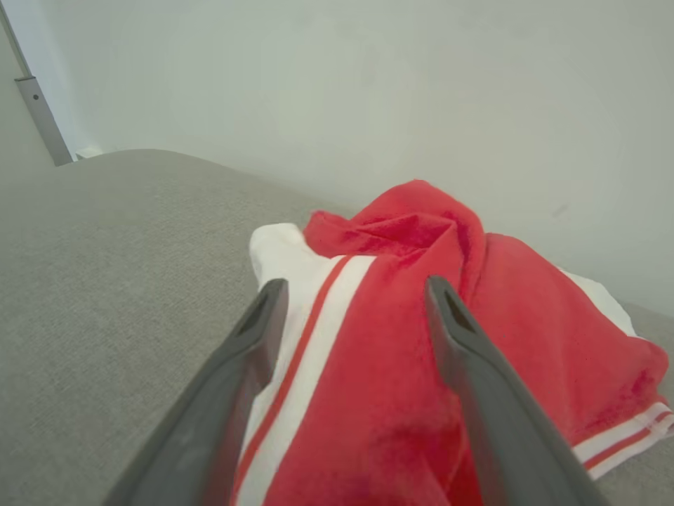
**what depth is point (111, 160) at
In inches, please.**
Approx. 14.6 inches

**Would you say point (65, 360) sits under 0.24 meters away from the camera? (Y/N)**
Y

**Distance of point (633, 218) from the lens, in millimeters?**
Approx. 317 millimeters

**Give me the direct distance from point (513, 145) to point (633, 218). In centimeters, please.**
Approx. 14.0 centimeters

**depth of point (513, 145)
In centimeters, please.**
Approx. 36.2 centimeters

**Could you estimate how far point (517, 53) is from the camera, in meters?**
Approx. 0.330 meters

